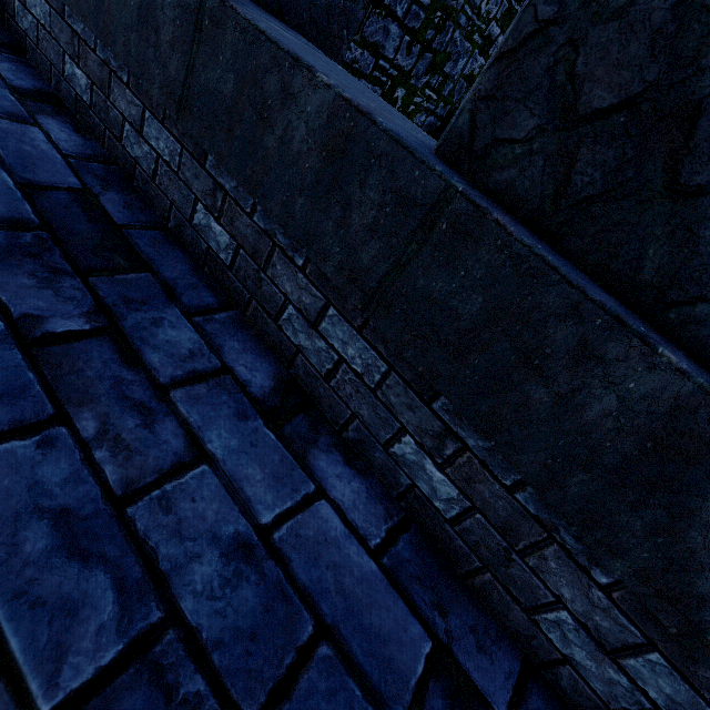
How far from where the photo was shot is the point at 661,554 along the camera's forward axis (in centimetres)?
97

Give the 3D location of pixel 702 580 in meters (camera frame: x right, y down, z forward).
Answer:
(0.91, 0.59, 0.93)

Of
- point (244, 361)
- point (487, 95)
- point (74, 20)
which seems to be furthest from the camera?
point (74, 20)

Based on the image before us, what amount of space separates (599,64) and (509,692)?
6.47ft

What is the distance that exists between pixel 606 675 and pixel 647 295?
4.00 ft

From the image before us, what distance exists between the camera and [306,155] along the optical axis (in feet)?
4.33

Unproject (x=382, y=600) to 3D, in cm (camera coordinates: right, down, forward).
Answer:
(9, 82, 118)

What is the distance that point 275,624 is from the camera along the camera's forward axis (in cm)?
99

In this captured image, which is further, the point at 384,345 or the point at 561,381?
the point at 384,345

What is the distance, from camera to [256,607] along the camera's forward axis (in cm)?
99

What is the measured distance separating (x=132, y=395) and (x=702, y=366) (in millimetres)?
1800

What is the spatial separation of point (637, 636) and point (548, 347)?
915 millimetres

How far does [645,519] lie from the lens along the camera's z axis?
97cm

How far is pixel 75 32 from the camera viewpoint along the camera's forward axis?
80.4 inches

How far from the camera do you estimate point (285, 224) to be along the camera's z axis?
1.46 metres

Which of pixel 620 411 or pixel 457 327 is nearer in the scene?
pixel 620 411

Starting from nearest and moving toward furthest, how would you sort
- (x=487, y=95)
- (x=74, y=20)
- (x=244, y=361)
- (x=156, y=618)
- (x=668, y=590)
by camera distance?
(x=156, y=618), (x=668, y=590), (x=487, y=95), (x=244, y=361), (x=74, y=20)

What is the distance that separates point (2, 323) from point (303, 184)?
1.12m

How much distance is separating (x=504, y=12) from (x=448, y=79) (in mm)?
1351

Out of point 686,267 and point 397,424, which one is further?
point 397,424

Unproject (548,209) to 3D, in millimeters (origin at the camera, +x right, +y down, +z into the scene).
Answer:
(632, -476, 1158)

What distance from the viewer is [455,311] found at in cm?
114

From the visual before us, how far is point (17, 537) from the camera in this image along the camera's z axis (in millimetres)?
840
